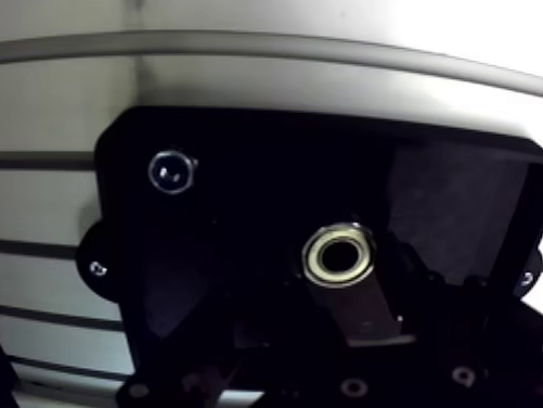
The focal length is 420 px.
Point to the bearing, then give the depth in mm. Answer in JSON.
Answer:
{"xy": [338, 254], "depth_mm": 177}

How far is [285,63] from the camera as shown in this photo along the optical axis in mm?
149

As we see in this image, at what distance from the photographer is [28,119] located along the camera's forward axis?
154mm

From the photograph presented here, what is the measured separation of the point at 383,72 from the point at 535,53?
73mm

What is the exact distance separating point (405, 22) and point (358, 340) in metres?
0.15

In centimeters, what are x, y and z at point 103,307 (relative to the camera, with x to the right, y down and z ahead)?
(-9.1, 5.6, 20.7)

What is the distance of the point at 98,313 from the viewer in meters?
0.21

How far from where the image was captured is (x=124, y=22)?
0.14 meters

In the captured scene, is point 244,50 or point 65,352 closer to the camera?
point 244,50

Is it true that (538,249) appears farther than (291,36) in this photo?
Yes

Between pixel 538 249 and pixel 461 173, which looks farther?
pixel 538 249

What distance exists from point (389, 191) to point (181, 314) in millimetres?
109

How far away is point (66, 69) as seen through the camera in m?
0.14

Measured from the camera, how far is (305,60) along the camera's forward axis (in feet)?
0.49

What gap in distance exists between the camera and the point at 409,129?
15.8 cm

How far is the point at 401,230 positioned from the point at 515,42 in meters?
0.10

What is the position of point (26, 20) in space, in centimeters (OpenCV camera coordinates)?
(-9.7, -7.4, 13.3)

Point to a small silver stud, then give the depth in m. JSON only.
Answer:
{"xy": [170, 171], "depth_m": 0.154}

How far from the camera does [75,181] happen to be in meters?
0.17
